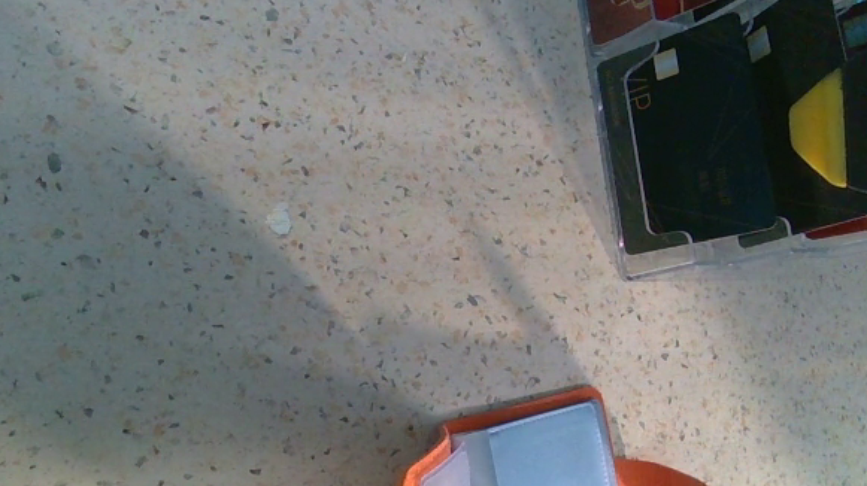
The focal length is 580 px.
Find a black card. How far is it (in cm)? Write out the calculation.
Position in the image: (703, 166)
Endpoints: (680, 33), (715, 237)
Apparent size = sqrt((715 - 680)^2 + (237 - 33)^2) = 207 px
Actual size: about 8.2 cm
Distance = focal length * actual size / apparent size = 580 * 8.2 / 207 = 23.0 cm
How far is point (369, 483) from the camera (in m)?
0.184
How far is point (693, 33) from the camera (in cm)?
22.4
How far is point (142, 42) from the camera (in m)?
0.173
